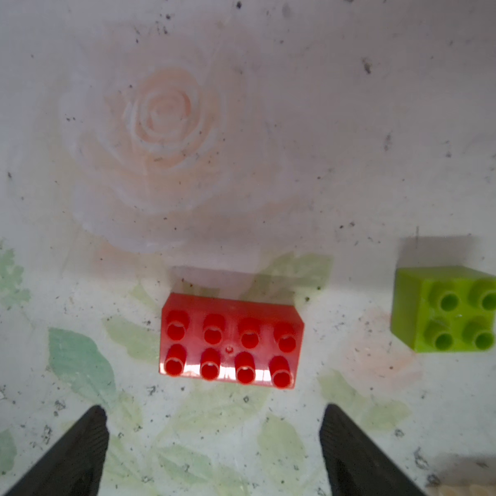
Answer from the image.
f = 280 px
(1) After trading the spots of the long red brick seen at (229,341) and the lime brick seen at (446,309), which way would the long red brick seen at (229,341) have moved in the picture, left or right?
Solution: right
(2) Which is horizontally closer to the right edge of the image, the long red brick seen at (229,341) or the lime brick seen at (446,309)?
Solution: the lime brick
